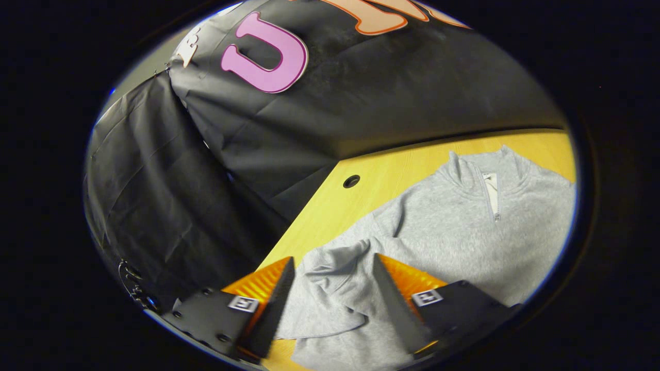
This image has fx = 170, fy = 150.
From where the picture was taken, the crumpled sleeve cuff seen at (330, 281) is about 196 millimetres away.
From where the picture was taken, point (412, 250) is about 191 millimetres away.
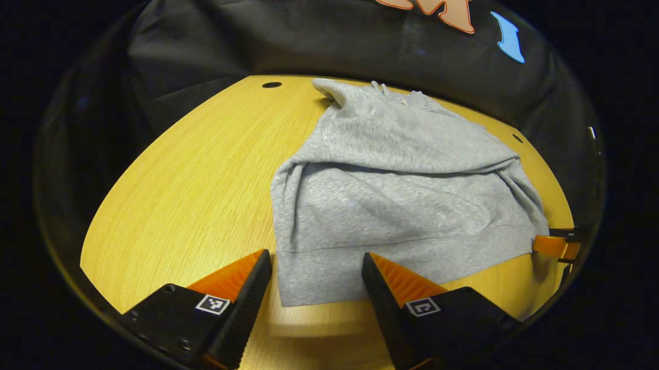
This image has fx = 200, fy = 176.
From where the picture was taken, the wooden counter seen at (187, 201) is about 167 millimetres away.
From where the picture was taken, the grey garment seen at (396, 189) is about 188 millimetres away.
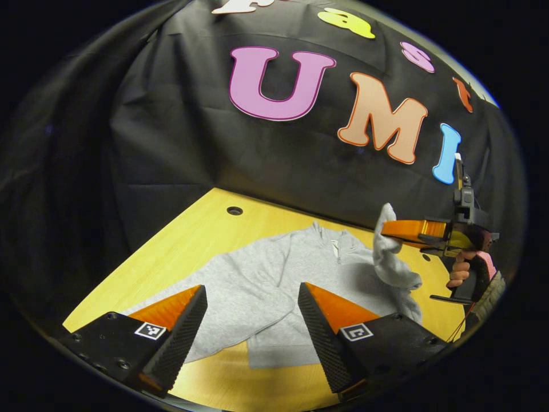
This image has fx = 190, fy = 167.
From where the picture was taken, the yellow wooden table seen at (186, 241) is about 405 millimetres away.
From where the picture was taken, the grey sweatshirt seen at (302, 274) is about 389 millimetres away.
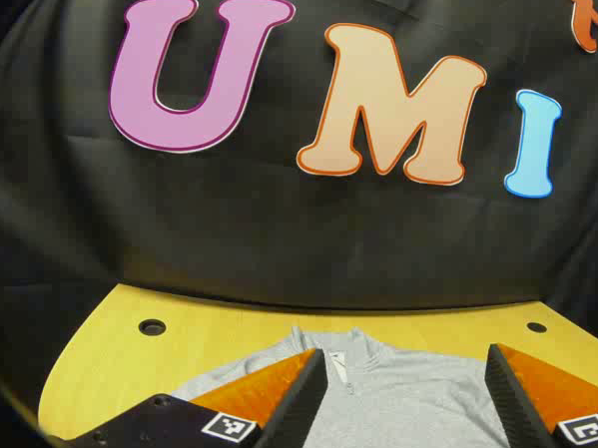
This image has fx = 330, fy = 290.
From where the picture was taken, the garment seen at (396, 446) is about 290 millimetres away.
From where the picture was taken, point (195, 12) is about 413 millimetres away.
